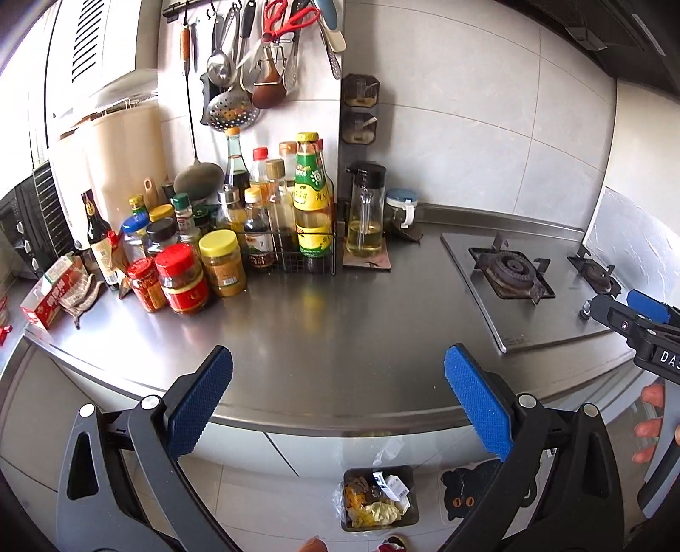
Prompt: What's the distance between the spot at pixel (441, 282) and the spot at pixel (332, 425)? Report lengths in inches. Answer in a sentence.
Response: The estimated distance from the spot at pixel (332, 425) to the spot at pixel (441, 282) is 14.2 in.

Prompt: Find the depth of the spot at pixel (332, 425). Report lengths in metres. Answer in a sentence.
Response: Measured from the camera, the spot at pixel (332, 425) is 0.283 m away.

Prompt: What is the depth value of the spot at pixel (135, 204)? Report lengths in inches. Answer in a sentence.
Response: Measured from the camera, the spot at pixel (135, 204) is 16.8 in away.

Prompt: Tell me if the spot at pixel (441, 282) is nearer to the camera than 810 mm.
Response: yes

